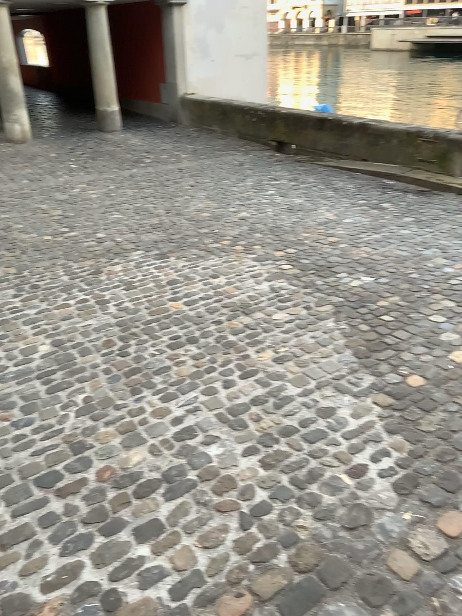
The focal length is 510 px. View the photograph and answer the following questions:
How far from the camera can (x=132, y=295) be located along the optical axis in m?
3.43

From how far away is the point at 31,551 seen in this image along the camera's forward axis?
5.57 ft

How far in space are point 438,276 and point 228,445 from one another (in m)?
2.35

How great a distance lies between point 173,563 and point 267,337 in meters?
1.51

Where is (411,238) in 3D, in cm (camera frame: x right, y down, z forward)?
(158, -60, 452)

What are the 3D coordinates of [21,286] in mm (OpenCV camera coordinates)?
(-1455, -138, 3555)

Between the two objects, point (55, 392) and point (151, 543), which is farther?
point (55, 392)

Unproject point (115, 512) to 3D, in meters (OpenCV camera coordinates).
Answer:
(-0.41, 0.74, 1.83)

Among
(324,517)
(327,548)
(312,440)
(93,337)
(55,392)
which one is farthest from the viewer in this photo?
(93,337)

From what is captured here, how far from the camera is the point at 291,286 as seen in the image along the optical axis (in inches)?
141

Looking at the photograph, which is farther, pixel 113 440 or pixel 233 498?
pixel 113 440

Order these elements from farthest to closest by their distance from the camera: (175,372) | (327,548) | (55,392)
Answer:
(175,372), (55,392), (327,548)

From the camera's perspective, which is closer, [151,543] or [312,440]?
[151,543]

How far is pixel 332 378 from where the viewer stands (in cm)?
259

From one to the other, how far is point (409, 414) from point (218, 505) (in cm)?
99

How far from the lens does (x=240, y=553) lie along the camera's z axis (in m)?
1.67

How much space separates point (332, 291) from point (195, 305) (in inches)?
37.5

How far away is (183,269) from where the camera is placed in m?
3.85

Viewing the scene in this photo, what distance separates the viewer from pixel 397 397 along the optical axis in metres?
2.44

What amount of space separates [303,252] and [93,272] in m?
1.66

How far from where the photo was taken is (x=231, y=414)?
7.60ft

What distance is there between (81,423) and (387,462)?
4.27 ft

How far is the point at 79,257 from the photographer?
4.06 metres
